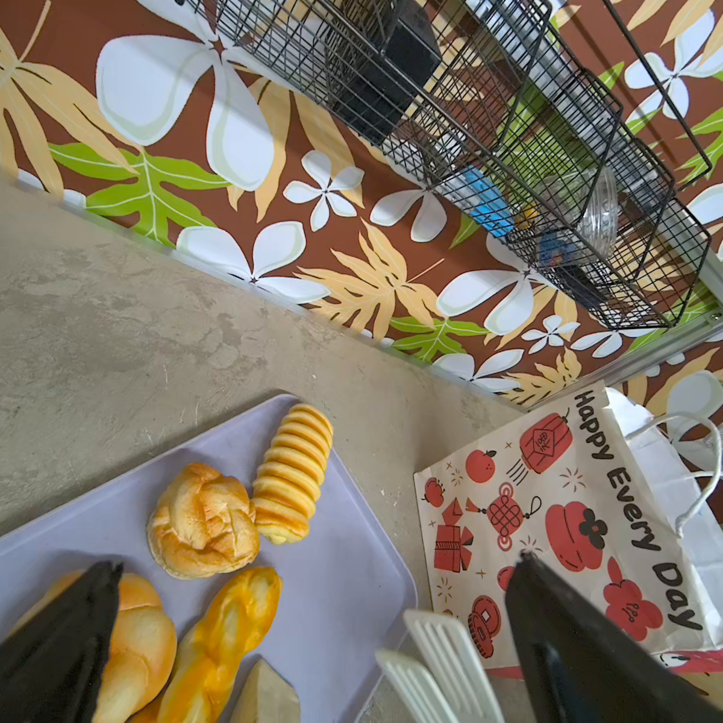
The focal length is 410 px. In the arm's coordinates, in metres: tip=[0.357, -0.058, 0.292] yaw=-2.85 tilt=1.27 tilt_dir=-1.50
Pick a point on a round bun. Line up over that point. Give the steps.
Round bun: at (200, 531)
Where the gripper would land: (80, 688)
Offset right in the image: about 0.045 m
Offset up in the image: about 0.090 m
Image right, in the arm's axes = (cos(yaw), sin(yaw)) = (cos(-2.85), sin(-2.85)) = (-0.958, -0.287)
Image up, in the arm's axes = (-sin(yaw), cos(yaw)) = (0.287, -0.958)
Move = offset right * image right + offset up * image up = 0.045 * (-0.958, -0.287) + 0.090 * (0.287, -0.958) = (-0.017, -0.099) m
New position = tip + move = (0.357, -0.058) + (-0.017, -0.099) = (0.340, -0.157) m
Length of the move = sqrt((-0.017)^2 + (-0.099)^2) = 0.100 m
Lined up before moving (within 0.02 m)? 0.100 >= 0.02, so no
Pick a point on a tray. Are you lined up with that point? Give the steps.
Tray: at (348, 585)
Where the gripper would land: (80, 688)
Offset right in the image: about 0.222 m
Offset up in the image: about 0.087 m
Image right, in the arm's axes = (cos(yaw), sin(yaw)) = (cos(-2.85), sin(-2.85)) = (-0.958, -0.287)
Image up, in the arm's axes = (-sin(yaw), cos(yaw)) = (0.287, -0.958)
Move = offset right * image right + offset up * image up = 0.222 * (-0.958, -0.287) + 0.087 * (0.287, -0.958) = (-0.188, -0.147) m
New position = tip + move = (0.357, -0.058) + (-0.188, -0.147) = (0.169, -0.205) m
Length of the move = sqrt((-0.188)^2 + (-0.147)^2) = 0.239 m
Lined up (within 0.02 m)? 0.239 >= 0.02, so no
